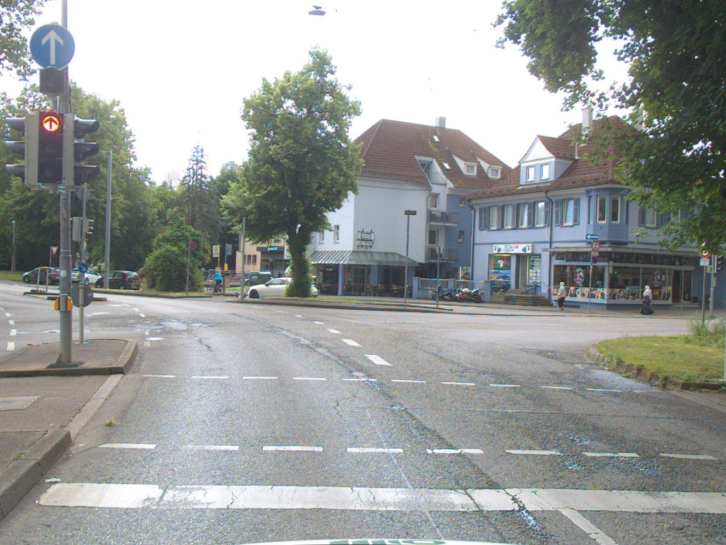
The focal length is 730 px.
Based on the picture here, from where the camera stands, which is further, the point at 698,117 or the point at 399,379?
the point at 698,117

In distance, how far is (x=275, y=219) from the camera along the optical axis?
37139mm

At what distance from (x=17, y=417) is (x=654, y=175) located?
40.1 feet

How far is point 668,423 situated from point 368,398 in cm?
334

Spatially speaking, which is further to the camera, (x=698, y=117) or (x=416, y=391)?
(x=698, y=117)

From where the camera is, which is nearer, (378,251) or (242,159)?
(242,159)

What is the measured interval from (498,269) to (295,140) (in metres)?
23.8

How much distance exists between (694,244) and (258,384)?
1243 cm

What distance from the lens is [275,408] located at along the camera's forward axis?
806 cm

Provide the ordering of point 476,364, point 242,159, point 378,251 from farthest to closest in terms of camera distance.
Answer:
point 378,251, point 242,159, point 476,364

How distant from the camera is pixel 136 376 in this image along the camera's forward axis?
1017 centimetres

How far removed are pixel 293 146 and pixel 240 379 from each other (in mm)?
24020

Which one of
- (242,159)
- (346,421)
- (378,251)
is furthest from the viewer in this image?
(378,251)

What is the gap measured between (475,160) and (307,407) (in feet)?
187

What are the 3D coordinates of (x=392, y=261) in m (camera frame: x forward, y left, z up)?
(58.08, -2.31, 0.85)

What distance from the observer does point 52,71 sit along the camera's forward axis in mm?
9288

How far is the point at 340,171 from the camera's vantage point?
34.0 meters

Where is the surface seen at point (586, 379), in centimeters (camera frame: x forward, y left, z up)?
(1172, -356, -161)

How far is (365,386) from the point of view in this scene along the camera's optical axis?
9736mm

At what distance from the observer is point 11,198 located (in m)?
69.2

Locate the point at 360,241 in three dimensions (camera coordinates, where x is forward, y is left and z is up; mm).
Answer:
(56533, 237, 2268)

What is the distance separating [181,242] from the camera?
4387 centimetres

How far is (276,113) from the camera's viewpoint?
3580 centimetres
